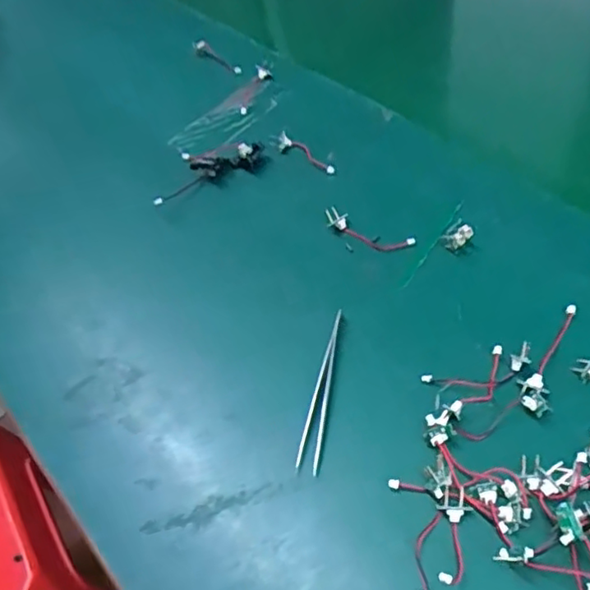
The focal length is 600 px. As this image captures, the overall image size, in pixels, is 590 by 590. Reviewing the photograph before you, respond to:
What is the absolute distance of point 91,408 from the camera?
1.165 feet

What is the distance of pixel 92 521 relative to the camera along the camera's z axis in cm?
30.4

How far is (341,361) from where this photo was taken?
0.344 m

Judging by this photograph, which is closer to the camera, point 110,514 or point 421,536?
point 421,536

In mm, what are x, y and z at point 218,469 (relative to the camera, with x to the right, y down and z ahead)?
(-40, 94, 313)

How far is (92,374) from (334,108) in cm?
30.9

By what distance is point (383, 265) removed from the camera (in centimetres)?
39.2

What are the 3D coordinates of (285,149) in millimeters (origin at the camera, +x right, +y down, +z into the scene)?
(-6, -108, 493)

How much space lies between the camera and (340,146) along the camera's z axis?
0.503m

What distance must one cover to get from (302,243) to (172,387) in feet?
0.451

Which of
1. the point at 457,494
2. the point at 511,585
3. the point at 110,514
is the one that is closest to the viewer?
the point at 511,585

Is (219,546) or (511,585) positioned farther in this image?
(219,546)

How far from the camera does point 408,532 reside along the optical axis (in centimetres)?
26.5

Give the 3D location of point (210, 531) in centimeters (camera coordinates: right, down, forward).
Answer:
(-4.2, 11.8, 28.8)

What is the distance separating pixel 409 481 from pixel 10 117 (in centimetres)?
74.0

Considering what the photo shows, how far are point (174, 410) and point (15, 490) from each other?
50.1cm

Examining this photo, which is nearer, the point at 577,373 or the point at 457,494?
the point at 457,494

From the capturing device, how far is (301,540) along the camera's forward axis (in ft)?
0.905

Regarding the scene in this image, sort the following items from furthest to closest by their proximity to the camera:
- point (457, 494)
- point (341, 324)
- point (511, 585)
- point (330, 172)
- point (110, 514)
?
point (330, 172), point (341, 324), point (110, 514), point (457, 494), point (511, 585)

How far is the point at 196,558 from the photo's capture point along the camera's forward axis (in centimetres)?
28.0

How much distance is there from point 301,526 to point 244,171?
29.0cm

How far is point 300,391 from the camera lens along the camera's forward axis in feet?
1.126

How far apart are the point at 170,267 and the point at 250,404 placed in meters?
0.149
